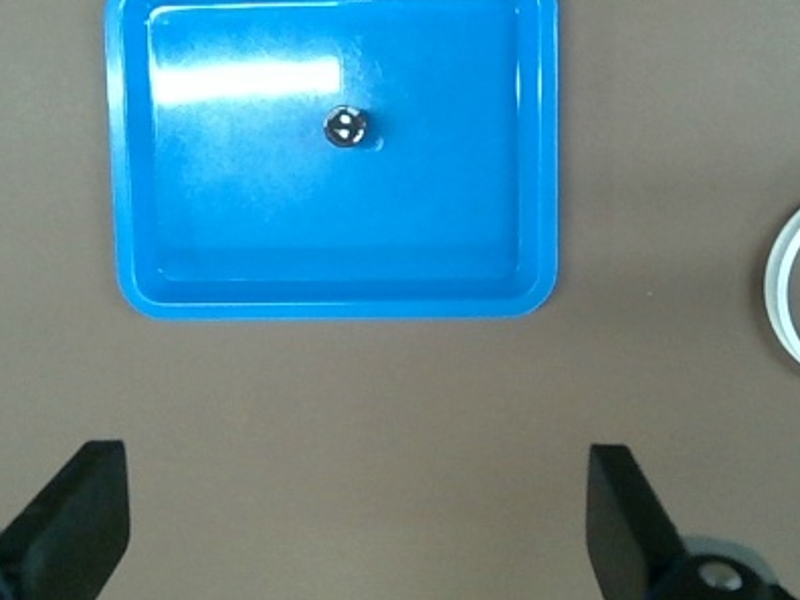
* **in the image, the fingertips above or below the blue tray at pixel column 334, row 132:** below
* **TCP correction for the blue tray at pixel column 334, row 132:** left 2 in / up 3 in
